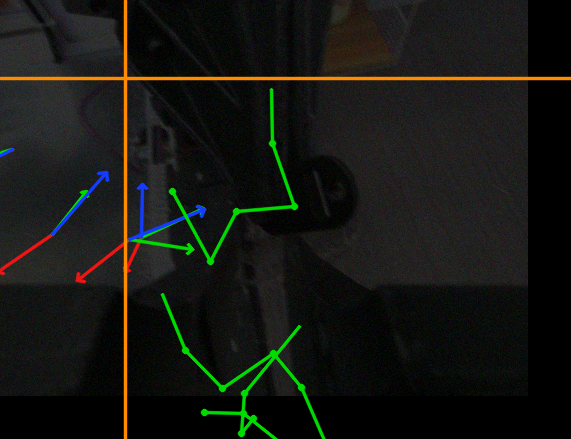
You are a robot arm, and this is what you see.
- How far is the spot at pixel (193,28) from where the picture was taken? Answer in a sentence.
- Seen from the camera, the spot at pixel (193,28) lies at a depth of 10.3 centimetres.
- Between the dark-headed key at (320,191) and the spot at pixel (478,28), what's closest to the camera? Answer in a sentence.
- Between the dark-headed key at (320,191) and the spot at pixel (478,28), the one that comes first in depth is the dark-headed key at (320,191).
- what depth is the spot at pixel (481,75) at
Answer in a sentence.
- The spot at pixel (481,75) appears at a camera distance of 55.6 centimetres.
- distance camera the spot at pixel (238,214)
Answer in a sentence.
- The camera sees the spot at pixel (238,214) at a depth of 47.2 centimetres.
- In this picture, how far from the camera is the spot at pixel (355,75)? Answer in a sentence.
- Relative to the camera, the spot at pixel (355,75) sits at a depth of 57.3 centimetres.
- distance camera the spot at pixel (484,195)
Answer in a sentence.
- From the lens, the spot at pixel (484,195) is about 46.2 centimetres away.
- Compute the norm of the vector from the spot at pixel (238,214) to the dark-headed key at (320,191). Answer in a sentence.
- The estimated distance from the dark-headed key at (320,191) to the spot at pixel (238,214) is 38.2 centimetres.
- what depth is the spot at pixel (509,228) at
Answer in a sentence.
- From the viewpoint of this photo, the spot at pixel (509,228) is 43.9 centimetres away.
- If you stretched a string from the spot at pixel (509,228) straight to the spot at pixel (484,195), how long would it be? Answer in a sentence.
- Between the spot at pixel (509,228) and the spot at pixel (484,195), the distance is 5.4 centimetres.
